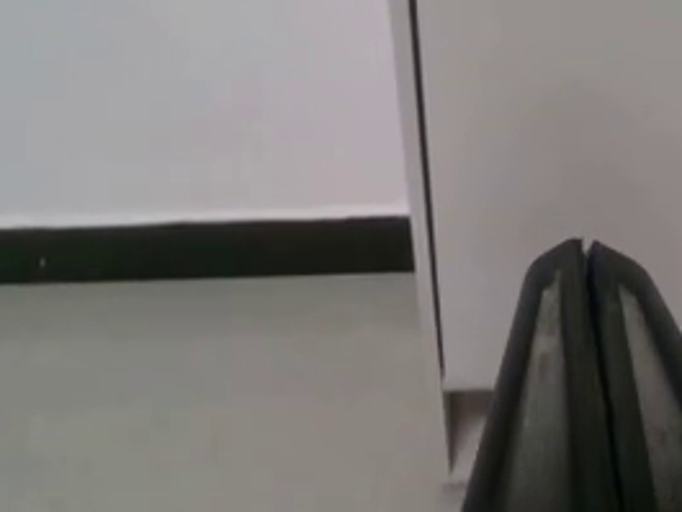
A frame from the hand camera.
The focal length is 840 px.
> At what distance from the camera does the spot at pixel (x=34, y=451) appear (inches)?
Around 34.1 in
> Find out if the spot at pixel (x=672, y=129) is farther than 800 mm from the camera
No
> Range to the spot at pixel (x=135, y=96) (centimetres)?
Around 85.4 cm
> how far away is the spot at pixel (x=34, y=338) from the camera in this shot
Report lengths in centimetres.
Around 96.8 cm
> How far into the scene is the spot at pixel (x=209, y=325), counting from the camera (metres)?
Around 0.947 m
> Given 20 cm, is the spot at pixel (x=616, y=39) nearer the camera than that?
No
